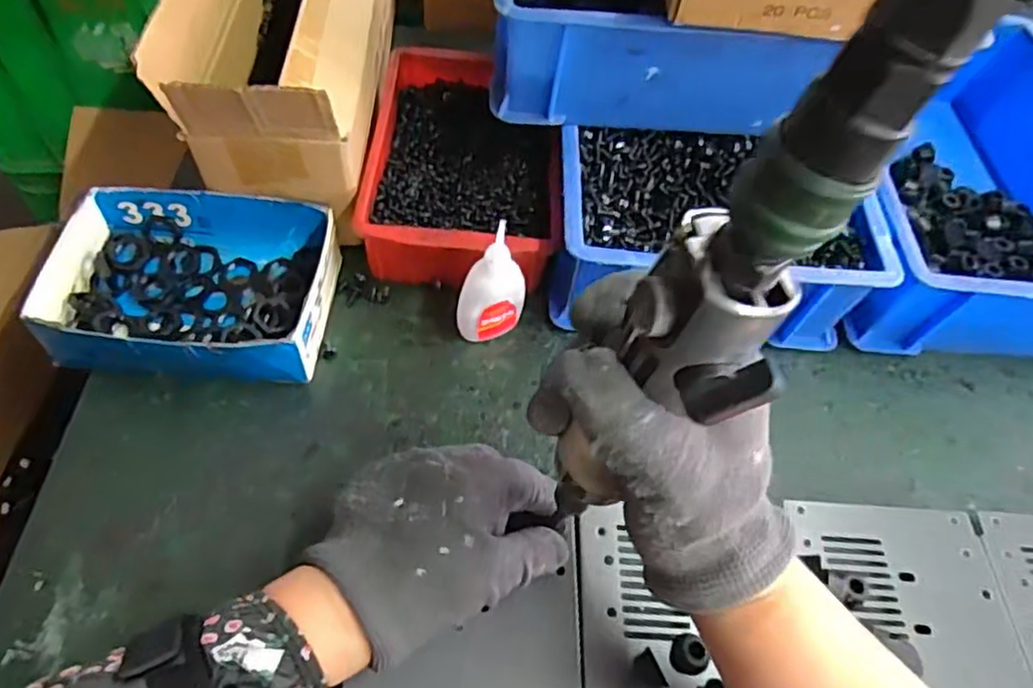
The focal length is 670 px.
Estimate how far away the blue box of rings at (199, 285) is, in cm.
41.9
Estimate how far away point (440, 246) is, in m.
0.460
